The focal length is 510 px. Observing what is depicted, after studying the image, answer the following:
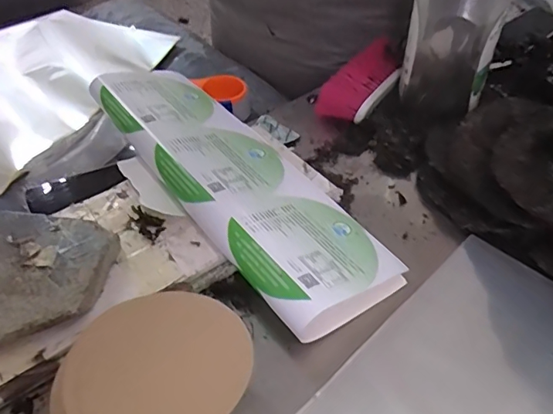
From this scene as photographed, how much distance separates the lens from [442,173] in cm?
63.2

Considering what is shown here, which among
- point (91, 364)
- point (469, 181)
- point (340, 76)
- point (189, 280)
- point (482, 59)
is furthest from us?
point (340, 76)

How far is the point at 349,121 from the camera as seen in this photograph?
29.29 inches

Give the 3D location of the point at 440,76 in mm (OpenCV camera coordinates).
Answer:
(229, -183, 710)

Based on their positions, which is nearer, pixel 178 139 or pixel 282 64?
pixel 178 139

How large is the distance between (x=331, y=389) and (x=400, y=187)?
300mm

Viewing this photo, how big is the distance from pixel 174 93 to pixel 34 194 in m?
0.271

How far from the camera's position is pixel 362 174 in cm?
67.7

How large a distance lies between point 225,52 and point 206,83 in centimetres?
23.1

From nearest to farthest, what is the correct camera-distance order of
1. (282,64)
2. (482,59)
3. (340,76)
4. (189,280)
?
1. (189,280)
2. (482,59)
3. (340,76)
4. (282,64)

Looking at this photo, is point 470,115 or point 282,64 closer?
point 470,115

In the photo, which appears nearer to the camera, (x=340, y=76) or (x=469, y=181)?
(x=469, y=181)

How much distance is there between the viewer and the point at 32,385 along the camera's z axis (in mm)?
458

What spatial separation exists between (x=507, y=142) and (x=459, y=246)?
134 mm

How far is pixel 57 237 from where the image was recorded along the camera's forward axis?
0.517 m

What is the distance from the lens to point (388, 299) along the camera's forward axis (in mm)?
529

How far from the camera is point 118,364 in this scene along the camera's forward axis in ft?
1.472

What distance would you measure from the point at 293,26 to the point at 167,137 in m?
0.445

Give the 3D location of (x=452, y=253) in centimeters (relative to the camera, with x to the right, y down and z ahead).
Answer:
(19.9, 5.3, 57.4)

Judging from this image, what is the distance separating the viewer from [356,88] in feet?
2.497

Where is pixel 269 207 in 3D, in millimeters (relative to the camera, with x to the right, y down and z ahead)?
(-7, 0, 565)

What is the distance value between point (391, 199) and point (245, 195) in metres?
0.193

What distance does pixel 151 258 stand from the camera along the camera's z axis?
0.545 metres
